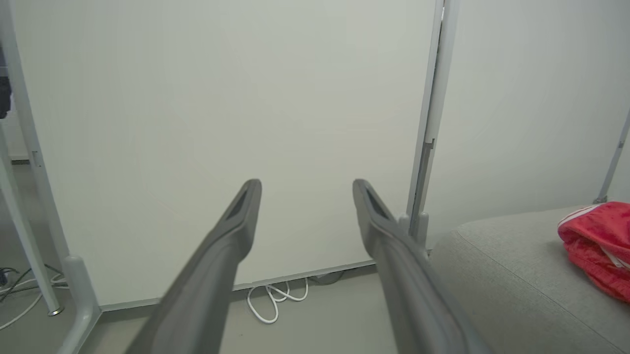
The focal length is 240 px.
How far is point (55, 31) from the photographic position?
446 mm

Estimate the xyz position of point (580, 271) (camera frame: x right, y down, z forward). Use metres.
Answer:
(0.442, 0.171, 0.373)

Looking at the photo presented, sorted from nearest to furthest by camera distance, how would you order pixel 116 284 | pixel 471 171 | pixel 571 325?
pixel 571 325
pixel 116 284
pixel 471 171

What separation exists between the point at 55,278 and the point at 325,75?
1.073m

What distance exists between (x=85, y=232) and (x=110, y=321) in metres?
0.311

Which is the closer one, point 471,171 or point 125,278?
point 125,278

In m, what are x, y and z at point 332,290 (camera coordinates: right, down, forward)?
(0.059, 0.415, 0.820)

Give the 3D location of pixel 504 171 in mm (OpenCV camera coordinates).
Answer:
(731, 6, 909)

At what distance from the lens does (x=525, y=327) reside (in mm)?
366

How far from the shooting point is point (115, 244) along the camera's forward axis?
59.5cm

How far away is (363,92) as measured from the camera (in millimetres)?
665

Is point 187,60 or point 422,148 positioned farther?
point 422,148

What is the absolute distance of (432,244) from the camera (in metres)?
0.919

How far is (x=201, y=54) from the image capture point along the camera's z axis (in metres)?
0.533

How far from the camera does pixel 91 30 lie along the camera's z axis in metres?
0.464

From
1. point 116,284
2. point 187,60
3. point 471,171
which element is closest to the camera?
point 187,60

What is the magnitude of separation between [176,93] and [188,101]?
0.100 feet

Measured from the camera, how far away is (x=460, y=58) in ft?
2.342

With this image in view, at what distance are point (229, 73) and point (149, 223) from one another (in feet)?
1.414

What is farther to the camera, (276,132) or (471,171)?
(471,171)

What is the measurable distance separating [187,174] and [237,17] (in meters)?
0.391

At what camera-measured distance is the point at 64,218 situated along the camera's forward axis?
0.546m

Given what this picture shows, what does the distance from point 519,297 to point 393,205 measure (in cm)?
43.6
